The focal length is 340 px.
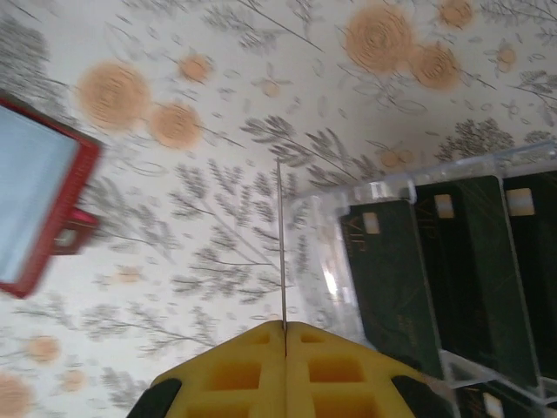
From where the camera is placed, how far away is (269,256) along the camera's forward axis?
218 mm

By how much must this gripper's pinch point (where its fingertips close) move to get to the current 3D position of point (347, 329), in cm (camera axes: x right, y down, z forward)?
(4.3, 4.4, 13.0)

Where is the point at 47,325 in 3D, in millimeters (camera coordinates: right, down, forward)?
(-146, 73, 209)

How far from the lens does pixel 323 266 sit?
0.22 m

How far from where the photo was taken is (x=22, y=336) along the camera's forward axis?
0.683 feet

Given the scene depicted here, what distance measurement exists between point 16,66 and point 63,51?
29 millimetres

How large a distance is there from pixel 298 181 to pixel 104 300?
143mm

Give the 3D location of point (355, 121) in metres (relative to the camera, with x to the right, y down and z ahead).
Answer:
(0.048, -0.057, 0.220)

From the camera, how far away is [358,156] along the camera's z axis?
0.22 metres

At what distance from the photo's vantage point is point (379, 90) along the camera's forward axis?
0.22 meters

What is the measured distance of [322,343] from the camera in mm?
76

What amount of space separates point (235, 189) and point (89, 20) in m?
0.14

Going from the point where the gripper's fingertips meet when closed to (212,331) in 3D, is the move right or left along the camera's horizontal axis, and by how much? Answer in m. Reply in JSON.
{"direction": "left", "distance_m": 0.045}

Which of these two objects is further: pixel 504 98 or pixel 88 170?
pixel 504 98

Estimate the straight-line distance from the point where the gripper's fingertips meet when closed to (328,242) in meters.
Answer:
0.13

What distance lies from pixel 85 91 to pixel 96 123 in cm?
2.1

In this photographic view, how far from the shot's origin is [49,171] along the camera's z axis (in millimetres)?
206

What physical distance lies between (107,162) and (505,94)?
0.26m

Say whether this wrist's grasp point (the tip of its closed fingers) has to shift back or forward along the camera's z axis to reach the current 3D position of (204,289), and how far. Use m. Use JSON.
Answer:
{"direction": "forward", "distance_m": 0.123}

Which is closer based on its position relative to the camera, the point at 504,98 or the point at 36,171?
the point at 36,171

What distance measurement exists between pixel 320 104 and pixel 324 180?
49mm

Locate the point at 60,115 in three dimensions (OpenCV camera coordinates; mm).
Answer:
(-136, -57, 206)

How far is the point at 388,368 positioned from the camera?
0.215 feet

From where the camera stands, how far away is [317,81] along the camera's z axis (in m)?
0.22
